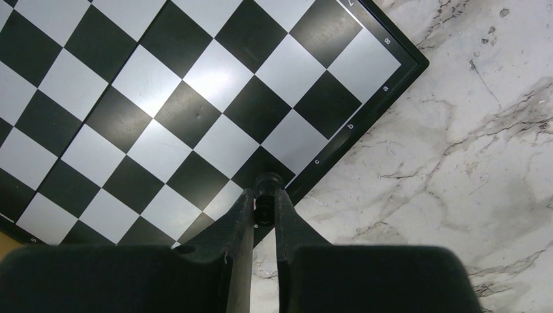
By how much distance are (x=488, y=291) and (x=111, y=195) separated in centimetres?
31.2

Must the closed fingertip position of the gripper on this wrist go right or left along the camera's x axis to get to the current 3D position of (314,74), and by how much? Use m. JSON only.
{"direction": "right", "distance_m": 0.029}

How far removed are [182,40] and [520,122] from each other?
23.8 centimetres

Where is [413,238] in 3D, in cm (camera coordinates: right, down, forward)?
(10.8, 6.4, 22.6)

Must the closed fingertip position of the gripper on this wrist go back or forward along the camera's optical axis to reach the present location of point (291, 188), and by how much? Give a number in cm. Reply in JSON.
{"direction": "forward", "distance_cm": 4.5}

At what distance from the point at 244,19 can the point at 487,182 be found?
0.210 metres

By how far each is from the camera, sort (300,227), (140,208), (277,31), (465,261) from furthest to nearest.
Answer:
(465,261)
(140,208)
(277,31)
(300,227)

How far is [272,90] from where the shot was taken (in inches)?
6.94

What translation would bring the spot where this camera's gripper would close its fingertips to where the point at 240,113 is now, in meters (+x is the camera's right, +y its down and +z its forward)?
(-0.017, -0.048, 0.031)

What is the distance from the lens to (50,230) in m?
0.201

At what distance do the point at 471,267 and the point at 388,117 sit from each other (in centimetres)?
15.0

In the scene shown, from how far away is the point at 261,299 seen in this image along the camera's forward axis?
0.240 metres

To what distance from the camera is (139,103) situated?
0.177 m

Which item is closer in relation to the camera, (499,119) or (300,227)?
(300,227)

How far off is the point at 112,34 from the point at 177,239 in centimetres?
14.0

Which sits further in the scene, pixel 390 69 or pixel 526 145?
pixel 526 145

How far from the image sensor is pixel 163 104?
0.582ft

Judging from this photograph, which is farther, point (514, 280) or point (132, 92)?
point (514, 280)

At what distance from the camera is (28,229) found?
20.1cm

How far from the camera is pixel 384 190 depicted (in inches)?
8.41

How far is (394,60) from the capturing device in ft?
0.565

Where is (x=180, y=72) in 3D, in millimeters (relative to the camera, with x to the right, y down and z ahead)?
(-60, -53, 172)

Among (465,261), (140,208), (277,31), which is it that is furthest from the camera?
(465,261)

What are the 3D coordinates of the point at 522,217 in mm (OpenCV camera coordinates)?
(192, 46, 221)

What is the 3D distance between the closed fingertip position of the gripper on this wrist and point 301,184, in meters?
0.050

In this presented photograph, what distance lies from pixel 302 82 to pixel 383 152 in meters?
0.081

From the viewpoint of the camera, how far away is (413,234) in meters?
0.224
